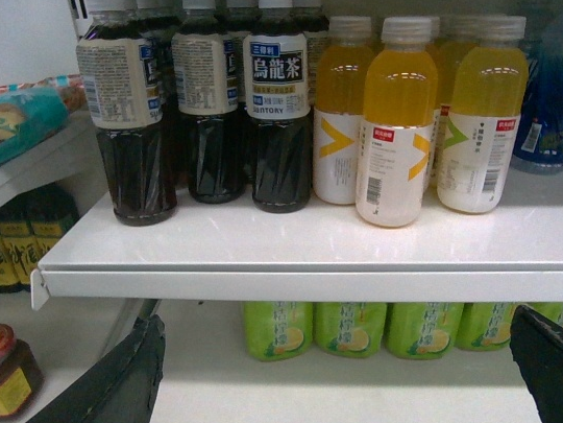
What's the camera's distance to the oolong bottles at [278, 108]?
approximately 40.1cm
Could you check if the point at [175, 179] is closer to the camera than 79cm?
yep
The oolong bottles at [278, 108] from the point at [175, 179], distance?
approximately 16.4cm
